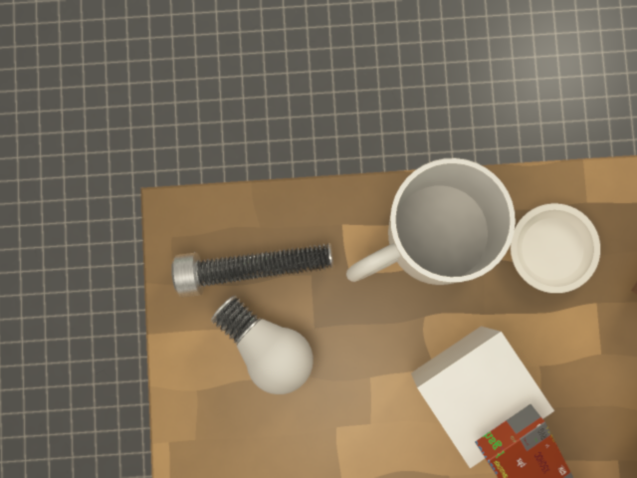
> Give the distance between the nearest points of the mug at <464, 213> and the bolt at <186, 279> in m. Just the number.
0.02
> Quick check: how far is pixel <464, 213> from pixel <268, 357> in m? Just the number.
0.18
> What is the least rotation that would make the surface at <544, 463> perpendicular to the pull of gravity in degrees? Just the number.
42
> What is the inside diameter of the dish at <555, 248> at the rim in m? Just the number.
0.06
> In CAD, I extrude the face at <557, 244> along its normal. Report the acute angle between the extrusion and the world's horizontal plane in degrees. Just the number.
90
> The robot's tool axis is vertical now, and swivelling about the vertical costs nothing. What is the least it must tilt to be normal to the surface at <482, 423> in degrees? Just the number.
0
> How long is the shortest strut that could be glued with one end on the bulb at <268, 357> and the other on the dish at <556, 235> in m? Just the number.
0.16
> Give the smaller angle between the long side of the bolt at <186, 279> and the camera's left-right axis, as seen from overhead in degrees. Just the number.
7
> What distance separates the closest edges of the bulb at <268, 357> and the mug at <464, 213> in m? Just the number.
0.05
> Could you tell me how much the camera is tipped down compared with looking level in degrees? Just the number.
83
